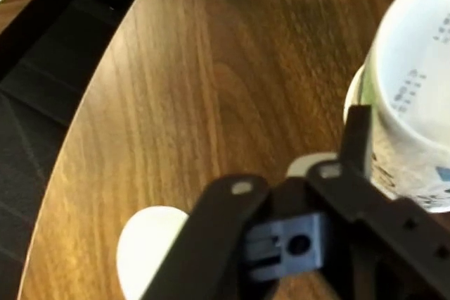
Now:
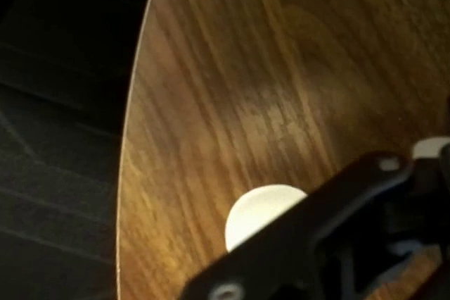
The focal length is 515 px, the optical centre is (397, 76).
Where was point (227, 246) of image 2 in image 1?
[118, 257]
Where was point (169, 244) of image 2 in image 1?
[74, 244]
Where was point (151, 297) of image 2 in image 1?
[48, 288]
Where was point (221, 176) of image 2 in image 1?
[131, 193]
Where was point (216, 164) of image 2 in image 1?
[129, 183]
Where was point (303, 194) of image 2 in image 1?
[186, 220]
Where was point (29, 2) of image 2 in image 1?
[76, 37]
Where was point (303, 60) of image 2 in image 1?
[220, 109]
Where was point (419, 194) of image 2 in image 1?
on the gripper
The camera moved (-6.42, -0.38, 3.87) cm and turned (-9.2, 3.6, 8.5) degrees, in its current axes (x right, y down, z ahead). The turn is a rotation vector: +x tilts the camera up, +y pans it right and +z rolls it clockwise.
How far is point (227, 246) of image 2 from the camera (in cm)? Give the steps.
In image 1: (118, 257)
Lens distortion: small
With the camera's turn undone = (118, 257) rotated by (9.2, -3.6, -8.5) degrees = (114, 213)
Parallax in x = 114 − 227 = -113 px
Pixels from centre = 114 − 397 = -283 px
Depth = (focal length × move right − pixels from centre × move ahead) ÷ parallax = (515 × (-6.42) − (-283) × 3.87) ÷ (-113) = (-3306.3 − (-1095.21)) ÷ (-113) = -2211.09 ÷ (-113) = 19.6 cm
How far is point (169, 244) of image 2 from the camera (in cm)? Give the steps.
In image 1: (74, 244)
Lens distortion: small
With the camera's turn undone = (74, 244) rotated by (9.2, -3.6, -8.5) degrees = (66, 209)
Parallax in x = 66 − 169 = -103 px
Pixels from centre = 66 − 397 = -331 px
Depth = (focal length × move right − pixels from centre × move ahead) ÷ parallax = (515 × (-6.42) − (-331) × 3.87) ÷ (-103) = (-3306.3 − (-1280.97)) ÷ (-103) = -2025.33 ÷ (-103) = 19.7 cm
